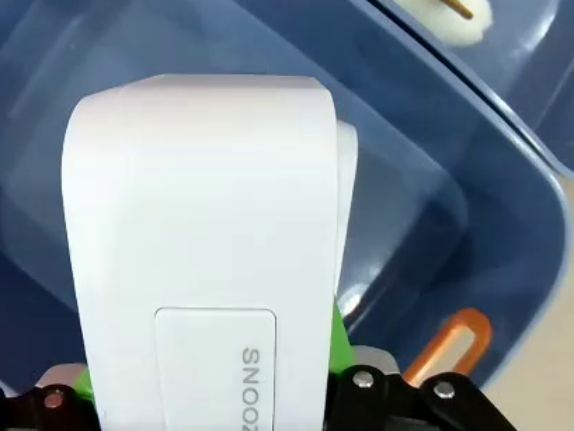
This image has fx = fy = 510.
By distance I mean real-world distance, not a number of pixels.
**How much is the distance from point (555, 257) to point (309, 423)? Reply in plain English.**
Around 143 millimeters.

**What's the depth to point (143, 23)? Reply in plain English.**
I'd estimate 238 millimeters.

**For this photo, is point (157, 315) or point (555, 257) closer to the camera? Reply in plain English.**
point (157, 315)

